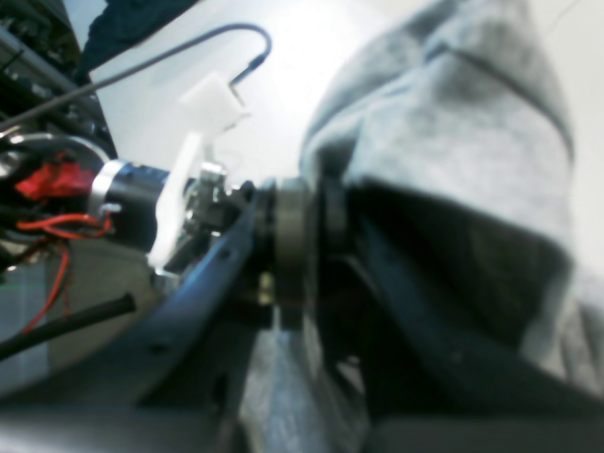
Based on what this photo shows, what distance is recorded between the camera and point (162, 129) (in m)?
0.457

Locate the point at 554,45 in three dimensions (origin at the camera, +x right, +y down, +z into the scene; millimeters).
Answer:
(187, -135, 264)

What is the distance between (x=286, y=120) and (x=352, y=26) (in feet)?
0.416

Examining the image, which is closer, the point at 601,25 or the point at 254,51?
the point at 601,25

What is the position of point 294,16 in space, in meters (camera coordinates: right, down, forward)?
(-0.009, -0.251, 0.431)

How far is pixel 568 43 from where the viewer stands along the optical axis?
0.259m

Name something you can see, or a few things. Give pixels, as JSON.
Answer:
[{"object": "T-shirt", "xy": [463, 118]}]

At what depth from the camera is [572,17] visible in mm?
266

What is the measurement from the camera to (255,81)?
16.07 inches

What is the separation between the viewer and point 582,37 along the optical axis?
25.6 centimetres

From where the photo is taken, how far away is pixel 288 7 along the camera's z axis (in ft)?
1.465

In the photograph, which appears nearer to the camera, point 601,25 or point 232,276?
point 232,276

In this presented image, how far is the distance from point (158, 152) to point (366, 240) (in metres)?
0.409

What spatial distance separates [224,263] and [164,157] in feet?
1.272

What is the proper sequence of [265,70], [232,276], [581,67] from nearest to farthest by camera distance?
[232,276] < [581,67] < [265,70]

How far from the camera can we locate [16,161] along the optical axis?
0.210 metres

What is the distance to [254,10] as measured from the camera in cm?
48.4

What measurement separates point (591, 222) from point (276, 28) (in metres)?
0.388
